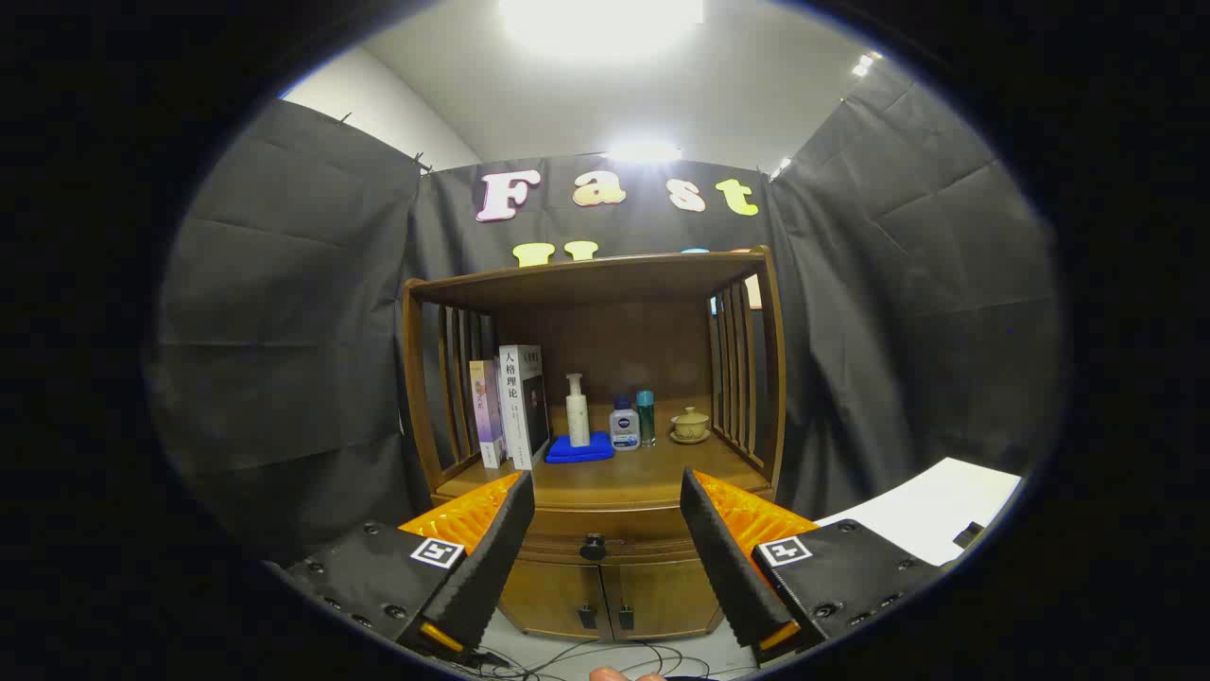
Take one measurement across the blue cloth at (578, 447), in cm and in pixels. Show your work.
Actual size ≈ 12.6 cm
Opposite edges: (548, 451), (611, 444)
Apparent size = √((611 − 548)² + (451 − 444)²) = 63 px
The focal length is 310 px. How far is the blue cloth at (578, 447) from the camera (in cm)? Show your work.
Depth = focal length × actual size / apparent size = 310 × 12.6 / 63 = 62.0 cm
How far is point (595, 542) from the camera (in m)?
0.363
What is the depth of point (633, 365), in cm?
72.8
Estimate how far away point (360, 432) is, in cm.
68.2
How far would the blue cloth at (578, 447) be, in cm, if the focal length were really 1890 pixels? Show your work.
Depth = focal length × actual size / apparent size = 1890 × 12.6 / 63 = 378.0 cm
